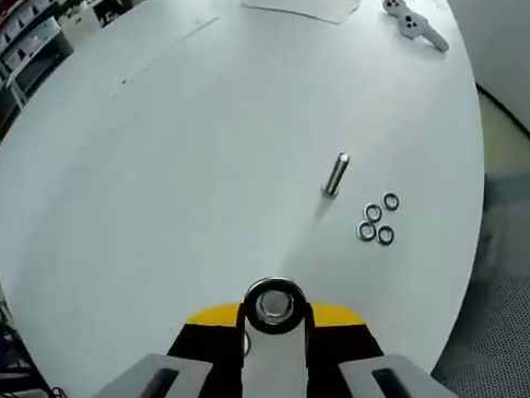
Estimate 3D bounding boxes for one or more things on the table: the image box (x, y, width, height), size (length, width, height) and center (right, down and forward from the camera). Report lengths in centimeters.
1. metal bolt: [321, 152, 29, 46], [1.1, 0.9, 6.1], [6.0, -1.7, 19.0] cm

